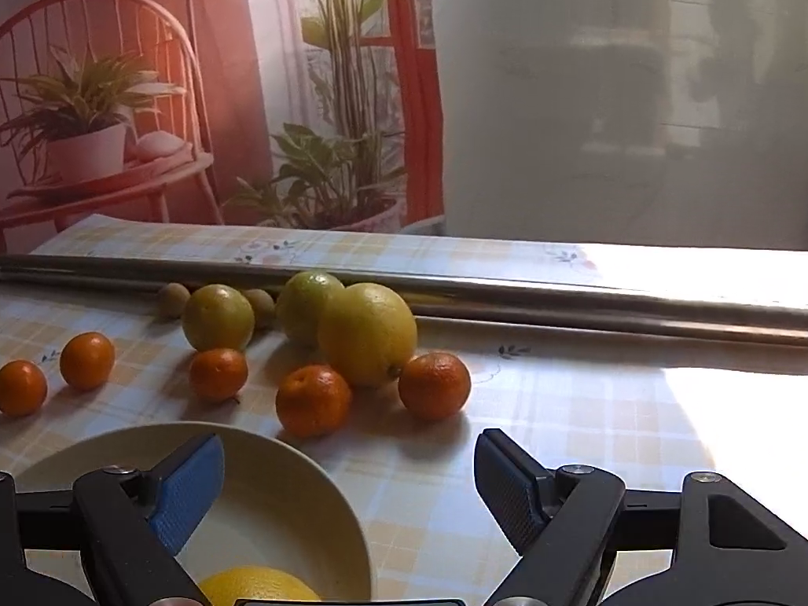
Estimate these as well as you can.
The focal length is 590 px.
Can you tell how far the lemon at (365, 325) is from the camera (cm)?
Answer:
~31.0 cm.
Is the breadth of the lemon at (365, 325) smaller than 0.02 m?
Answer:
No.
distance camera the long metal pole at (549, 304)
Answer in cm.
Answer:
~35.1 cm.
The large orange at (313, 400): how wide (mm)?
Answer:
~39 mm.
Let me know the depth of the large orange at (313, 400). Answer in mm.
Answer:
~288 mm.
